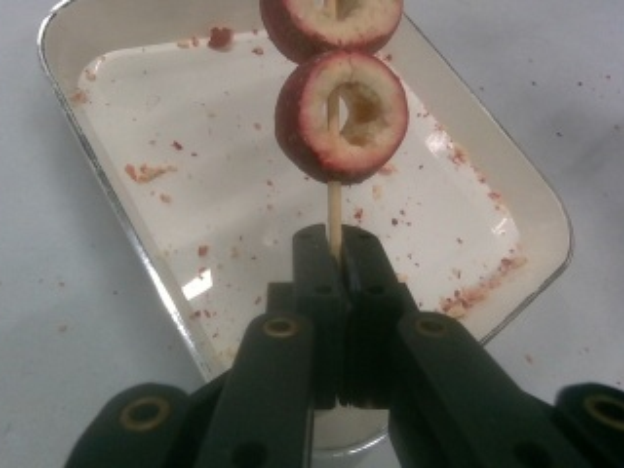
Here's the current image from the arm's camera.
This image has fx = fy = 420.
Q1. Viewed in portrait after a clockwise quarter-turn, does the white tray at (168,102) lie toward the top or bottom?
A1. Top.

Q2. Would cropping away the left half of this picture keep the part of the white tray at (168,102) in view?
A2. No.

